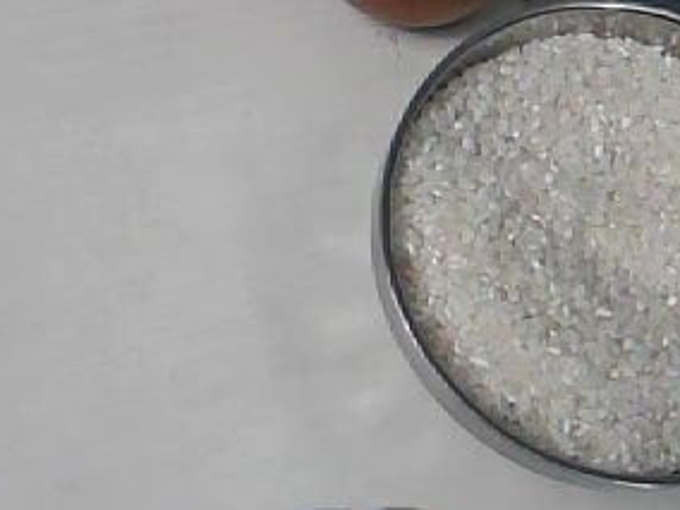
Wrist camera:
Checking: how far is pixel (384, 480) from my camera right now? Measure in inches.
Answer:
13.8 inches
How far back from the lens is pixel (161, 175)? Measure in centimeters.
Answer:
36.7 centimeters
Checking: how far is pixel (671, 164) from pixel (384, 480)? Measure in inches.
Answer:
4.9 inches
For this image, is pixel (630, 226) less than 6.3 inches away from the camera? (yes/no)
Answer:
no
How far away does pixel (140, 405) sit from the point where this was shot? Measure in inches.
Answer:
13.5 inches
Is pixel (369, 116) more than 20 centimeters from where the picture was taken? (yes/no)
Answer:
yes
